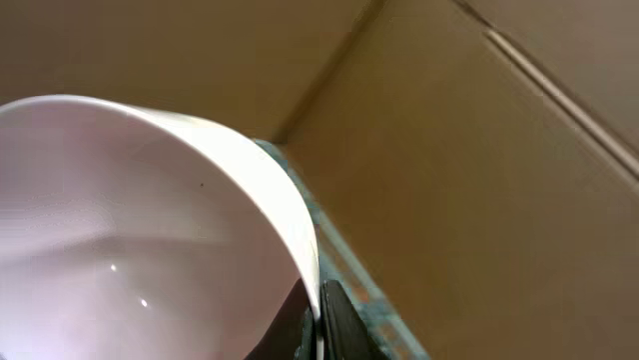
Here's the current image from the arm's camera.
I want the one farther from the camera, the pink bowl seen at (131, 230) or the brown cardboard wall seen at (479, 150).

brown cardboard wall

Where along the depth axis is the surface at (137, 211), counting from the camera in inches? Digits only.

5.3

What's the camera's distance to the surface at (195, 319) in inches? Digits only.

5.5

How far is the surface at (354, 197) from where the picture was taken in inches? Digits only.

27.2

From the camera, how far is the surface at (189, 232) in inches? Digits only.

5.5

